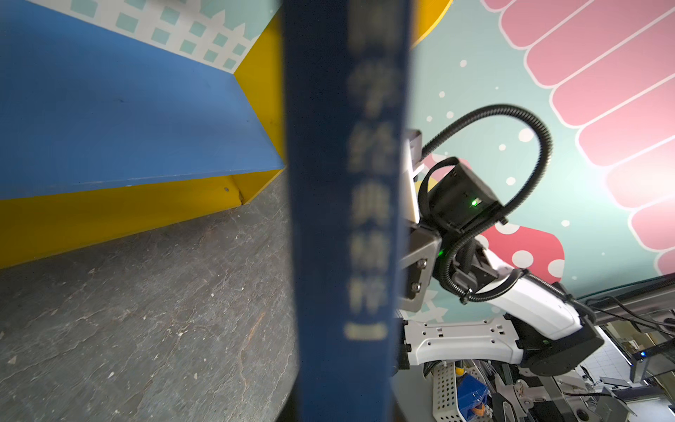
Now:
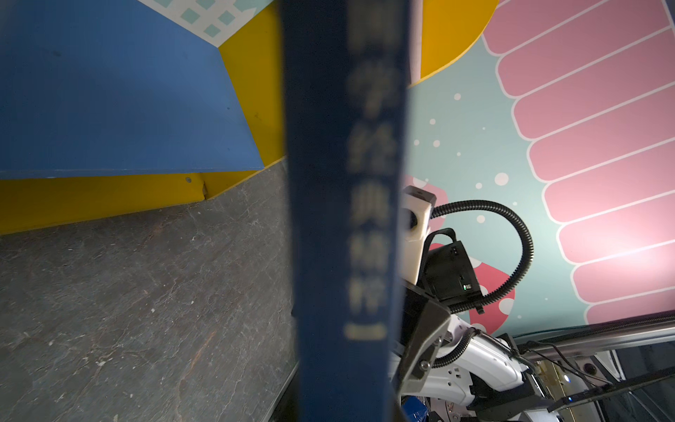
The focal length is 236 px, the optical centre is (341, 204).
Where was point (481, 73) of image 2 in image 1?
[484, 33]
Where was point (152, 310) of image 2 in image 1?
[212, 295]
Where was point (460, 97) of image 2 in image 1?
[465, 63]
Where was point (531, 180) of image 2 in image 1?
[560, 129]
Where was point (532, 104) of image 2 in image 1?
[545, 50]
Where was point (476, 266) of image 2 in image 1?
[514, 231]
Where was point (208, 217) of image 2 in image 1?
[246, 219]
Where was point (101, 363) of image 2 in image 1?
[180, 334]
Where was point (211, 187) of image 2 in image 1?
[245, 193]
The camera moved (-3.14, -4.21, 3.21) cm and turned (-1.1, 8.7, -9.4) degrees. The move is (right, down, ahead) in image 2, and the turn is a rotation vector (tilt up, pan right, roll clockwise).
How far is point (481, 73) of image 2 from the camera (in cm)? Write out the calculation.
In image 1: (484, 33)
Lens distortion: small, but non-square pixels can throw off triangulation
Estimated depth ≈ 59.5 cm
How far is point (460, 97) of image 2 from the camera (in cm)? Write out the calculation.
In image 1: (465, 63)
Lens distortion: small, but non-square pixels can throw off triangulation
Estimated depth ≈ 61.6 cm
